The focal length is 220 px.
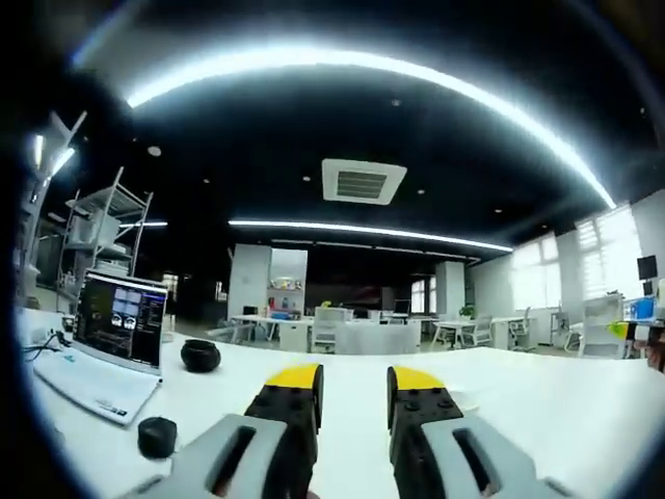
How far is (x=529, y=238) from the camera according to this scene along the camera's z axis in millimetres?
3895

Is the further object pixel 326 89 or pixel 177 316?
pixel 177 316

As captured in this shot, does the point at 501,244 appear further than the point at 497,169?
Yes

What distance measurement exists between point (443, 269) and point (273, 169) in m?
5.156

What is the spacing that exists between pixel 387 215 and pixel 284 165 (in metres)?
1.896

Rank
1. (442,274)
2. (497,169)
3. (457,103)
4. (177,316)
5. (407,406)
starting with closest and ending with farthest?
1. (407,406)
2. (457,103)
3. (497,169)
4. (177,316)
5. (442,274)

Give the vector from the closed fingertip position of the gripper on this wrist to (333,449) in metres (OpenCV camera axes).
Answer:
(-0.024, 0.236, 0.131)

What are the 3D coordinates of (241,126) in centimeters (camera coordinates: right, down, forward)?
(-110.7, -143.2, 170.0)

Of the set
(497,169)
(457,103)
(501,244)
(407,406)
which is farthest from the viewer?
(501,244)

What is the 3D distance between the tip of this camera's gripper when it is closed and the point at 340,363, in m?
0.819

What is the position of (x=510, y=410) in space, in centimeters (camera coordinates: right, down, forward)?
(35.1, 31.3, 30.4)

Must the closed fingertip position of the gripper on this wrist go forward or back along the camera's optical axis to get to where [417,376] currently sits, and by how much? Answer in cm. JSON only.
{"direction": "back", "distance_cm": 3.3}

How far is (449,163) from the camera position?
219.1 cm

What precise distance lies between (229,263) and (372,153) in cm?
443.4

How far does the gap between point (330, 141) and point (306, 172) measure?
63.7 cm

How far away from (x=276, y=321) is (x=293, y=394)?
3307 mm

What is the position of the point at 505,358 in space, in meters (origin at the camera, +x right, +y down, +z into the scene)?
(0.712, 0.418, 0.758)

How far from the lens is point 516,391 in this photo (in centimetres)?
38.9

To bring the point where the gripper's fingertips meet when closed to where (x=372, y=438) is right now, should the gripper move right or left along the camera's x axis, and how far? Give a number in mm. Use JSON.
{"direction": "right", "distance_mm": 42}

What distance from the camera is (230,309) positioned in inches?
191.21

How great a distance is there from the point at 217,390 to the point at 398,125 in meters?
2.270

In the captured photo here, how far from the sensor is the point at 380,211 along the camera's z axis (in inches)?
137.07

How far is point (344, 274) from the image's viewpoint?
546.0 centimetres

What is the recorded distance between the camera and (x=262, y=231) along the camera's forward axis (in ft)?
15.001

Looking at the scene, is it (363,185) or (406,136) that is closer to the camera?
(406,136)

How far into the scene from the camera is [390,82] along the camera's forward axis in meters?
1.275

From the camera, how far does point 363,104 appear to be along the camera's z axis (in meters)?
1.539
